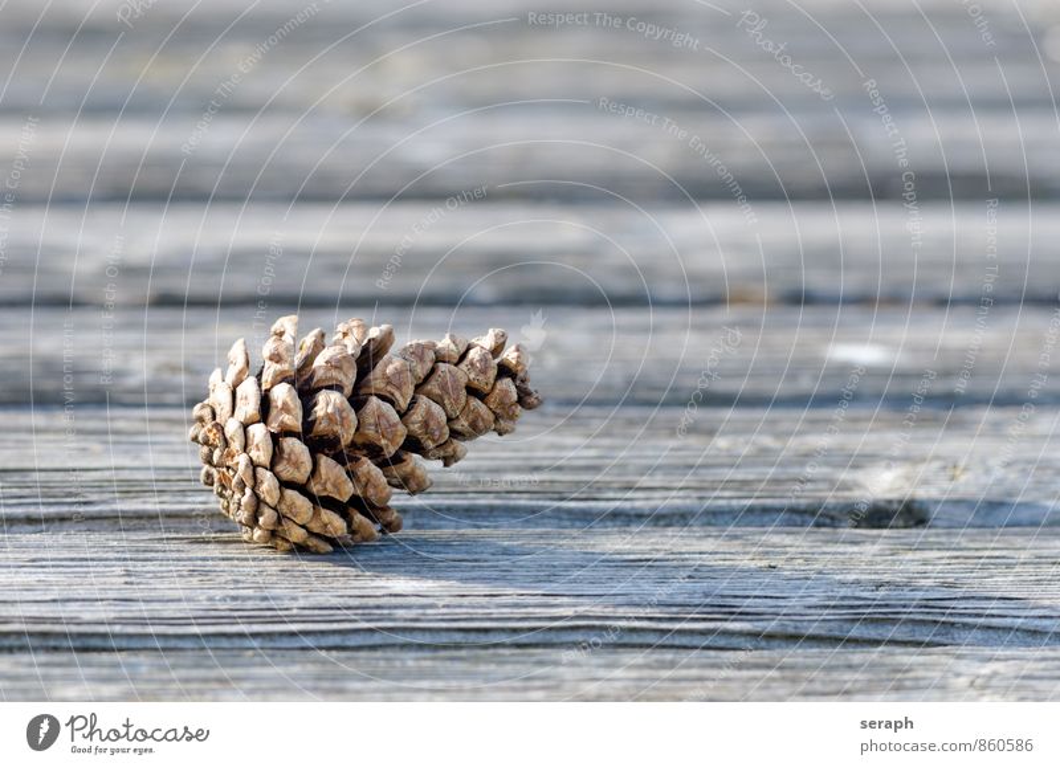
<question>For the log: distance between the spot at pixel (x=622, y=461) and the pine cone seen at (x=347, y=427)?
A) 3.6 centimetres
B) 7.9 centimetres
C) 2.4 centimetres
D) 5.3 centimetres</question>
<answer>B</answer>
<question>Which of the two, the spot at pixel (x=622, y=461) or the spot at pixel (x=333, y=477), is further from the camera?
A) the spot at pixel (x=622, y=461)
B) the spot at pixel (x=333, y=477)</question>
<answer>A</answer>
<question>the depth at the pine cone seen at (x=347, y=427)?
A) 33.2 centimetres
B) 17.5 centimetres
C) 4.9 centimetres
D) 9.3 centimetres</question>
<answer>A</answer>
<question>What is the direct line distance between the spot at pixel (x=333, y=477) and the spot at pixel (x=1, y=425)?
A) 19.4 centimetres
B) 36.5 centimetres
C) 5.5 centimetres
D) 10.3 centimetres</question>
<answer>D</answer>
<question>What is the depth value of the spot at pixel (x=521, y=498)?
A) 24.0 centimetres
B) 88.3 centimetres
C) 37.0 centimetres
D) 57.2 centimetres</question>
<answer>C</answer>
